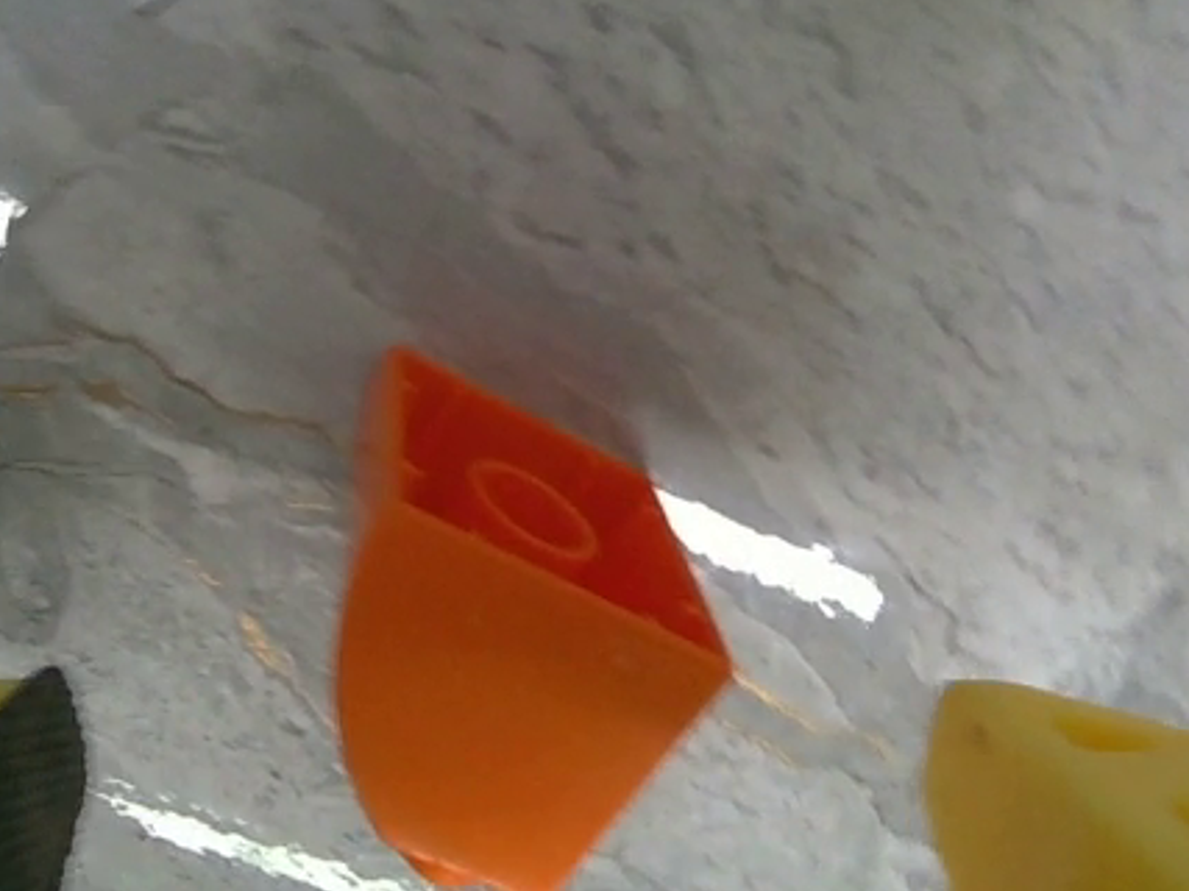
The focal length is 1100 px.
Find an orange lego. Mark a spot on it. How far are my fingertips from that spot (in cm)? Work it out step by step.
Where the fingertips would meet: pixel (494, 741), depth ≈ 9.3 cm
Orange lego: pixel (530, 661), depth ≈ 8.4 cm
Ahead = object depth − fingertip depth = 8.4 − 9.3 = -0.9 cm
Right of the fingertips ≈ 0.3 cm
Down from the fingertips ≈ -1.0 cm
Straight-line distance = √(ahead² + right² + down²) = √((-0.9)² + 0.3² + (-1.0)²) = 1.4 cm
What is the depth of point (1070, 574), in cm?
12.2
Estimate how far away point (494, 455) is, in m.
0.10
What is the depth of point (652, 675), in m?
0.08
